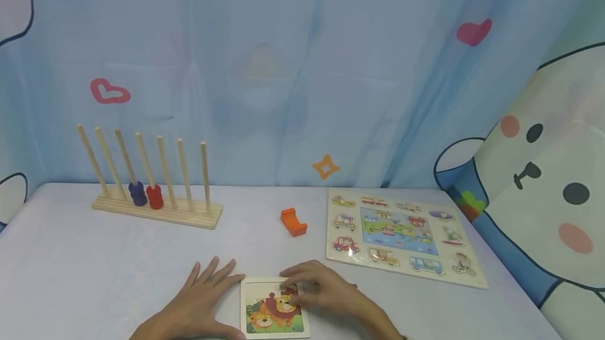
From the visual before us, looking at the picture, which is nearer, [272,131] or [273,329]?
[273,329]

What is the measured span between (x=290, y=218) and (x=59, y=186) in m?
0.532

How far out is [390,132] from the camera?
685 millimetres

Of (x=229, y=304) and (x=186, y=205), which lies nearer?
(x=229, y=304)

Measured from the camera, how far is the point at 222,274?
1.706ft

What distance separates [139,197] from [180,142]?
20.5cm

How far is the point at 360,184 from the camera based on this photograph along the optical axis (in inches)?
31.52

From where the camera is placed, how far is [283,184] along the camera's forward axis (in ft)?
2.511

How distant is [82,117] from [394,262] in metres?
0.726

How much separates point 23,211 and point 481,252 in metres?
0.954

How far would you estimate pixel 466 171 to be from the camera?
2.676ft

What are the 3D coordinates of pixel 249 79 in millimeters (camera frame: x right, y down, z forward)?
(-98, -185, 540)

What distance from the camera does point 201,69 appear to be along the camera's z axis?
52.4 centimetres

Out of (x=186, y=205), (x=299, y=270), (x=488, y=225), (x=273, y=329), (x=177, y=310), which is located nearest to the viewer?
(x=177, y=310)

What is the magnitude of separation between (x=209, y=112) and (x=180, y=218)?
0.844 ft

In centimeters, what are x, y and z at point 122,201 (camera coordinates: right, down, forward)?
(-39.6, 7.7, 61.1)

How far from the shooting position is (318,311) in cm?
49.2

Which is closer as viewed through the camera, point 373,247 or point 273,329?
point 273,329

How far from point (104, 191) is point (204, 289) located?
0.348m

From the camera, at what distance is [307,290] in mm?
536

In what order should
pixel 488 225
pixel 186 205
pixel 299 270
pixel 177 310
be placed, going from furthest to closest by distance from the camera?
pixel 488 225 → pixel 186 205 → pixel 299 270 → pixel 177 310

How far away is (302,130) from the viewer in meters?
0.647

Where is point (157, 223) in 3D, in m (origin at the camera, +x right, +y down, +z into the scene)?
(-0.301, 0.125, 0.586)
